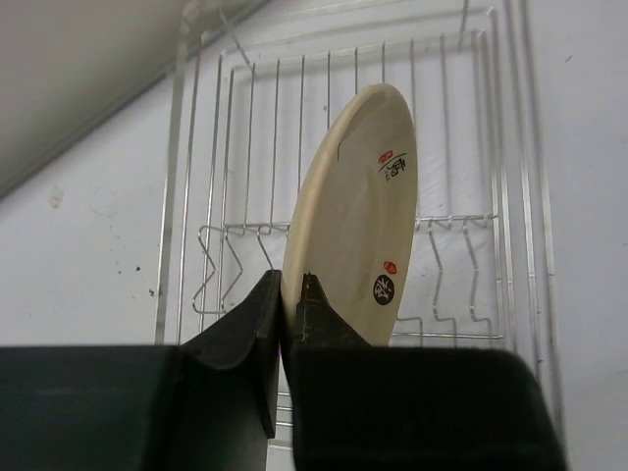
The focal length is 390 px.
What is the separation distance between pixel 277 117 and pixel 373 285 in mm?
292

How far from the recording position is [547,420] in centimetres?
3.1

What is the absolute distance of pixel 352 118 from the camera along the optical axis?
156 mm

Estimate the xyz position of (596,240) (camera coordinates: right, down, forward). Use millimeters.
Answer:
(265, 2, 348)

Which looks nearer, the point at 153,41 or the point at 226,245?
the point at 226,245

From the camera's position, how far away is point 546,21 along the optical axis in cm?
39.2

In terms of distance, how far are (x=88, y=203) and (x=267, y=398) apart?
522 millimetres

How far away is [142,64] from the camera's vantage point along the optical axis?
0.51 m

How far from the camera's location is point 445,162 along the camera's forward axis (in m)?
0.40

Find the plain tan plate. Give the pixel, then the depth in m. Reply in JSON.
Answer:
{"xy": [358, 211], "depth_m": 0.208}

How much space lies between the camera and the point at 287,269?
0.406 ft

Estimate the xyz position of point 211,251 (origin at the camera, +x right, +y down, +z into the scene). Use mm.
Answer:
(-111, 15, 452)

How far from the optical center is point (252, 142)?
45.9 cm

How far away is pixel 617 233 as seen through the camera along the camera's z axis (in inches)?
13.57

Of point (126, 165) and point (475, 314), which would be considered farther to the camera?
point (126, 165)

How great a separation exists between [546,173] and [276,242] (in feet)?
0.92

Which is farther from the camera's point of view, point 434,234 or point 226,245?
point 226,245

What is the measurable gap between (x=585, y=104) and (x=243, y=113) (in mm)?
361
